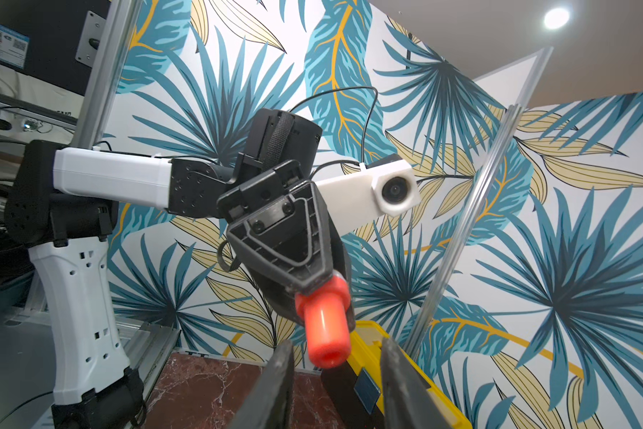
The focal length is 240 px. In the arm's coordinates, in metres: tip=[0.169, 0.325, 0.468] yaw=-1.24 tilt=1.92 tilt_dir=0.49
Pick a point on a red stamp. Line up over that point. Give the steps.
Red stamp: pixel (325, 328)
Where the gripper would land: (337, 350)
Offset right in the picture ≈ -0.007 m
Offset up in the picture ≈ 0.004 m
Picture right, in the arm's axes = (cos(yaw), sin(yaw)) = (cos(-1.24), sin(-1.24)) = (0.325, -0.946)
Picture up, in the arm's axes = (-sin(yaw), cos(yaw)) = (0.946, 0.325)
Move = offset right × picture right + offset up × picture up = -0.007 × (0.325, -0.946) + 0.004 × (0.946, 0.325) = (0.002, 0.008) m
Goal = tip + move = (0.169, 0.325) + (0.002, 0.008) = (0.171, 0.333) m
Length of the move = √(0.002² + 0.008²) = 0.008 m
Already lined up (within 0.02 m)? 0.008 < 0.02, so yes
